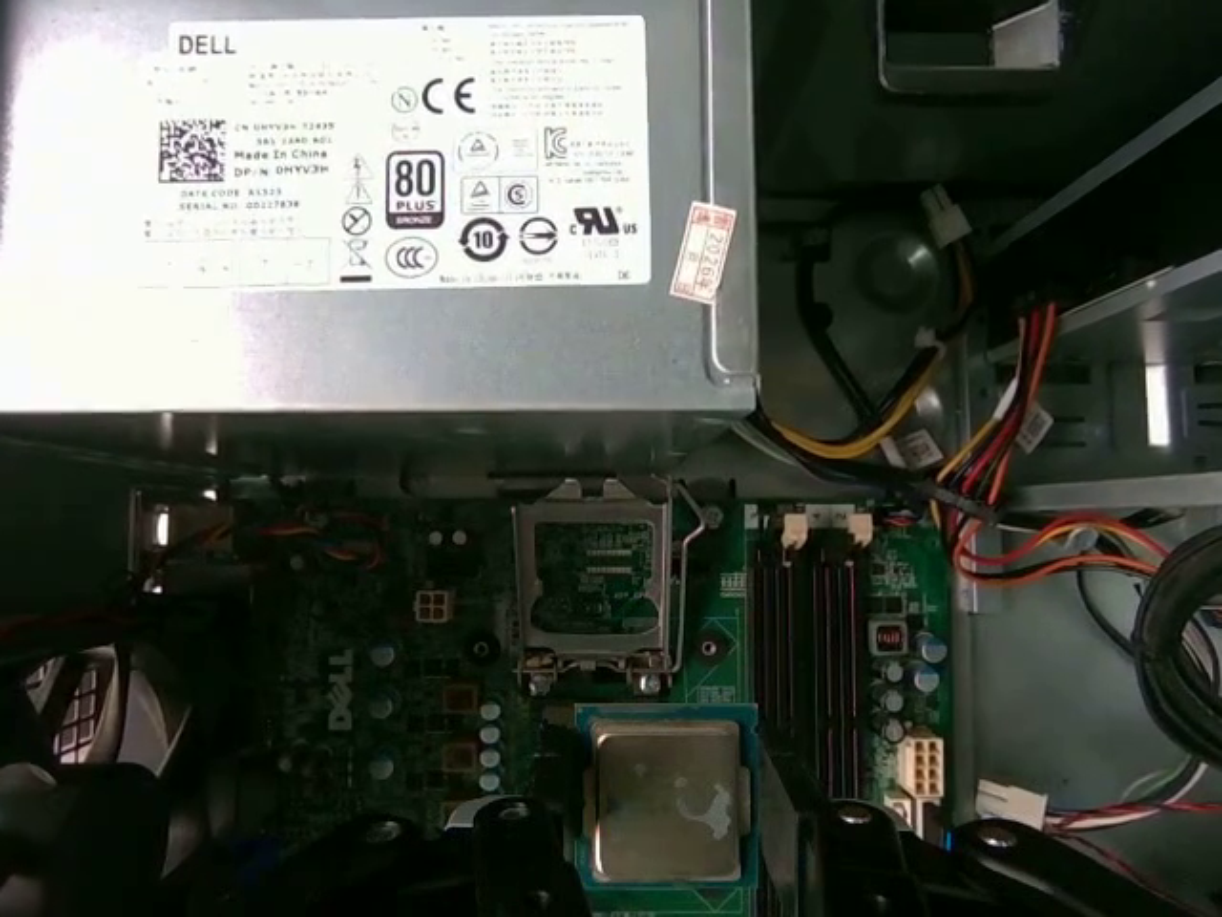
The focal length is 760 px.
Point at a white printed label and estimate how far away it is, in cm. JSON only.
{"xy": [340, 153], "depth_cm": 11.4}
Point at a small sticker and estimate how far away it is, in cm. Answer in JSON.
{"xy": [711, 224], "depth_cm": 11.4}
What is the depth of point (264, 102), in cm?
11.4
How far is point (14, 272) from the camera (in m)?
0.112
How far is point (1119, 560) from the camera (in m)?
0.233
